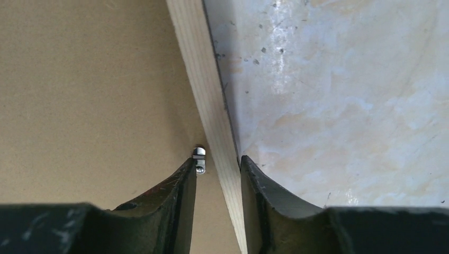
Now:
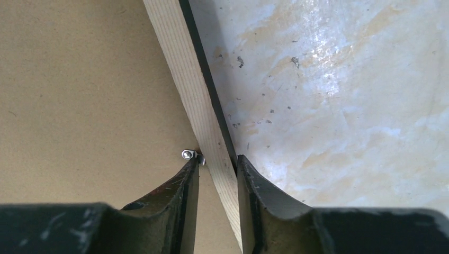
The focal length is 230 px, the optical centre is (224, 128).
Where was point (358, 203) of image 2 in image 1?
[312, 177]
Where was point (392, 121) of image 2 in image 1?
[369, 94]
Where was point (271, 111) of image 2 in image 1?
[263, 49]
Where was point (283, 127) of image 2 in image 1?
[269, 73]
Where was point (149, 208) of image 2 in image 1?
on the gripper
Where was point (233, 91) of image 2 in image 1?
[229, 10]
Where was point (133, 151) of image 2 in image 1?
[81, 55]
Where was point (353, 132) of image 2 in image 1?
[333, 97]
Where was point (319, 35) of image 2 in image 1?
out of view
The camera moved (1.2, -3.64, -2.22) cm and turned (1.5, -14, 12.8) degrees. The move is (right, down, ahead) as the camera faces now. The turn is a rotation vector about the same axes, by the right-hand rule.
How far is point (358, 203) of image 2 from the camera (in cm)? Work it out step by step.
Same point in image 1: (312, 177)
Lens distortion: small
Without the rotation = (312, 177) rotated by (-1.5, 14, -12.8) degrees = (396, 160)
Parallax in y = 160 - 203 = -43 px
Pixels from centre = 160 - 128 = 32 px
Depth = (focal length * move down - pixels from centre * move ahead) / parallax = (230 * (-3.64) - 32 * (-2.22)) / (-43) = (-837.2 - (-71.04)) / (-43) = -766.16 / (-43) = 17.8 cm
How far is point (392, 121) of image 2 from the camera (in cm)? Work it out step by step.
Same point in image 1: (369, 94)
Lens distortion: small
Without the rotation = (369, 94) rotated by (-1.5, 14, -12.8) degrees = (448, 49)
Parallax in y = 49 - 121 = -72 px
Pixels from centre = 49 - 128 = -79 px
Depth = (focal length * move down - pixels from centre * move ahead) / parallax = (230 * (-3.64) - (-79) * (-2.22)) / (-72) = (-837.2 - 175.38) / (-72) = -1012.58 / (-72) = 14.1 cm
